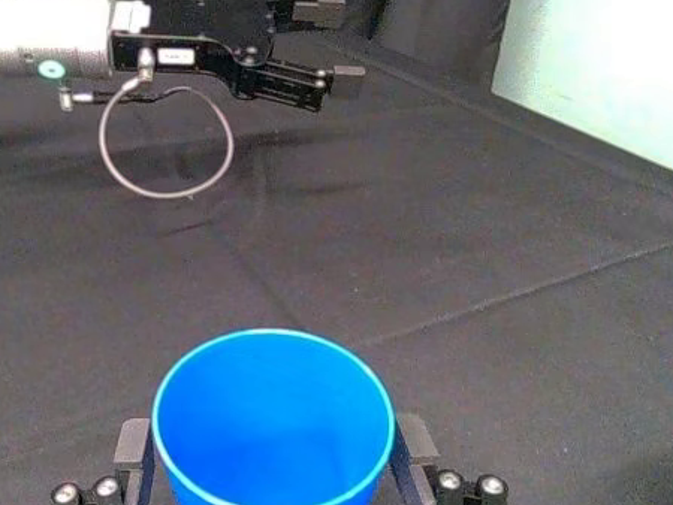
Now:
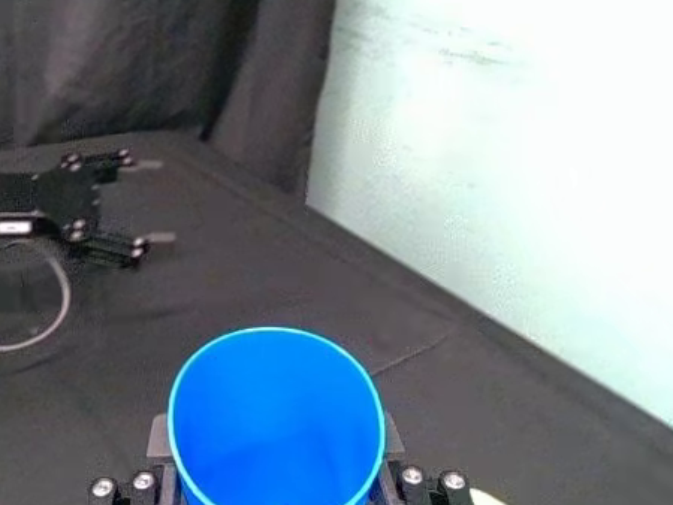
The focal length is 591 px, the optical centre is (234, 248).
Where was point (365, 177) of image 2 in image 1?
[560, 85]
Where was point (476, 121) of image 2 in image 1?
out of view
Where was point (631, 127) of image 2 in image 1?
out of view
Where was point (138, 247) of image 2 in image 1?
[320, 78]
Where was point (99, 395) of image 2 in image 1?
[265, 260]
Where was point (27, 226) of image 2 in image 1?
[191, 56]
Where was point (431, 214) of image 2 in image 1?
[649, 125]
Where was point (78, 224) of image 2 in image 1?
[251, 50]
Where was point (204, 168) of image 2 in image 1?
[373, 60]
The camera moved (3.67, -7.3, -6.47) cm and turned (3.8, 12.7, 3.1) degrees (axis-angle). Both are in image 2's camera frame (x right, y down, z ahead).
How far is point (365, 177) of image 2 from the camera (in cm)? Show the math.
Match in image 1: (560, 85)
Lens distortion: small
With the camera's turn undone = (560, 85) rotated by (-3.8, -12.7, -3.1) degrees = (395, 126)
Disparity in y = 126 - 177 = -51 px
Pixels from centre = 126 - 248 = -122 px
Depth = (focal length * move down - pixels from centre * move ahead) / disparity = (591 * (-7.3) - (-122) * (-6.47)) / (-51) = (-4314.3 - 789.34) / (-51) = -5103.64 / (-51) = 100.1 cm
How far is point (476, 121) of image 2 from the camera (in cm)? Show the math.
Match in image 1: out of view, so can't triangulate
Depth ~ 79.1 cm
